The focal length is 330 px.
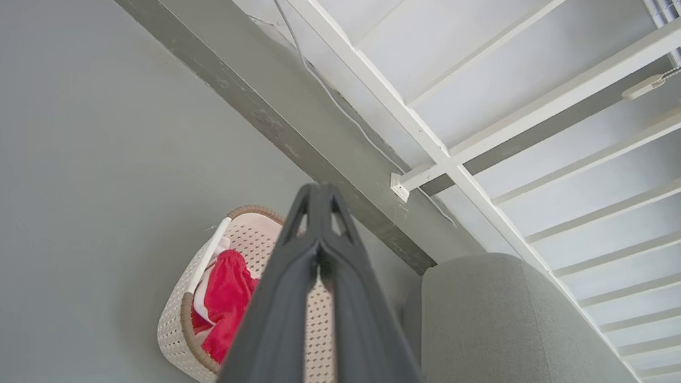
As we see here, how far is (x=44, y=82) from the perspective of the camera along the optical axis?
457 mm

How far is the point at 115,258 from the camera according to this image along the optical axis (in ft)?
1.428

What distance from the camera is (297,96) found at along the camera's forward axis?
84.5 cm

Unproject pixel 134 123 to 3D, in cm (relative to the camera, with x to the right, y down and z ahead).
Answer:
(-36.4, -12.1, 54.4)

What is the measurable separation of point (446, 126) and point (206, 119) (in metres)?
0.748

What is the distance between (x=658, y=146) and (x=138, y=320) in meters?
1.241

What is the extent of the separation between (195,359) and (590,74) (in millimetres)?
906

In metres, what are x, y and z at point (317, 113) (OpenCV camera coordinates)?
(-0.062, -0.212, 0.880)

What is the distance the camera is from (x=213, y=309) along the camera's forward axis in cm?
41.6

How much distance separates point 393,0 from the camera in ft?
2.366

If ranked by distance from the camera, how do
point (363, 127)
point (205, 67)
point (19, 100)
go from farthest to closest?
1. point (363, 127)
2. point (205, 67)
3. point (19, 100)

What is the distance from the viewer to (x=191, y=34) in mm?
653

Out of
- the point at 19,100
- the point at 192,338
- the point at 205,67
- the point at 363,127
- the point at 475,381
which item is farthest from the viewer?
the point at 363,127

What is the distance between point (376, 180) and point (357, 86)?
33.5 centimetres

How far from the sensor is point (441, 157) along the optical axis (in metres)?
0.906

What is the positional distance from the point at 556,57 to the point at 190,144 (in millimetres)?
979

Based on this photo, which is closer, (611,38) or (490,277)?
(490,277)

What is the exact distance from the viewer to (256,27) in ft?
2.808

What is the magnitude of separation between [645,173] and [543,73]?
388 mm

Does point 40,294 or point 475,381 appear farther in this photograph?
point 475,381

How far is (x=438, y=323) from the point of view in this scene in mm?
694

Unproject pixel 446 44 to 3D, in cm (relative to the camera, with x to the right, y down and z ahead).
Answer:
(25.2, -34.9, 79.3)
